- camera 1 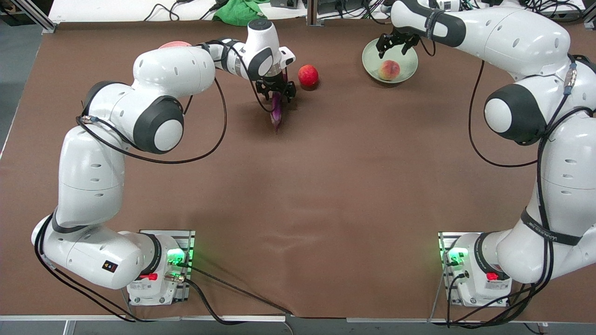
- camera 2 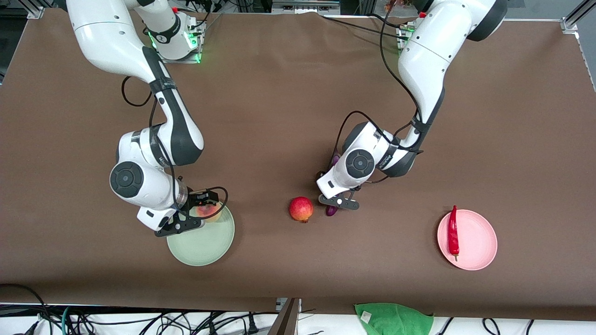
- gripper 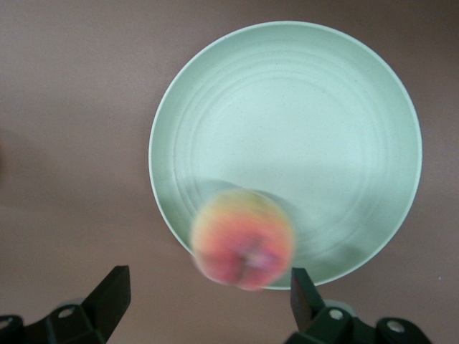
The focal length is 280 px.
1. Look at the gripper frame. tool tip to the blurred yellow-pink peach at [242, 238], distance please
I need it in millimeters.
58
